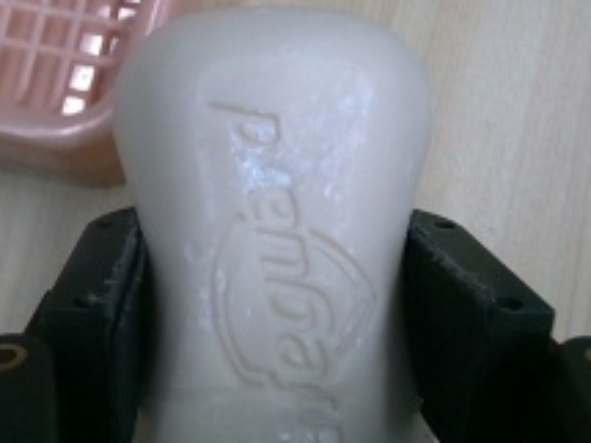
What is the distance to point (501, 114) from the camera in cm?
16.6

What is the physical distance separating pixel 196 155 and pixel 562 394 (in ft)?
0.159

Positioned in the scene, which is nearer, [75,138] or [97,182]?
[75,138]

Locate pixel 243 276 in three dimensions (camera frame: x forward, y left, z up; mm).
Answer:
(72, 6, -7)

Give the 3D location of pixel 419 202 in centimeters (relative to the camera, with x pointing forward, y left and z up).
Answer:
(16.0, -3.1, 0.5)

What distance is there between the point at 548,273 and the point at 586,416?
0.106 metres

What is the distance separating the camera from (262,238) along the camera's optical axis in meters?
0.073

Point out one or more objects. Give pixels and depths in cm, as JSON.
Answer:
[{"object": "white soap bar", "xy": [273, 287], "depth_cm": 7.2}]

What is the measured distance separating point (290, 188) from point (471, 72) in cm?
11.0

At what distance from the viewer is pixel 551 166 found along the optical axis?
0.544ft

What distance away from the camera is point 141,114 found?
0.256ft

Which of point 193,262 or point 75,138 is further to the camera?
point 75,138

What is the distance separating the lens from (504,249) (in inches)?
6.33

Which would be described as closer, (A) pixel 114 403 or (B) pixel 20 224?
(A) pixel 114 403

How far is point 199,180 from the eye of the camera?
0.240 feet

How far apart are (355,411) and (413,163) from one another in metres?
0.034

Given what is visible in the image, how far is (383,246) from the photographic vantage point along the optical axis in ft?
0.258

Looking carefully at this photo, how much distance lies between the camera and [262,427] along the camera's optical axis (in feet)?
0.227
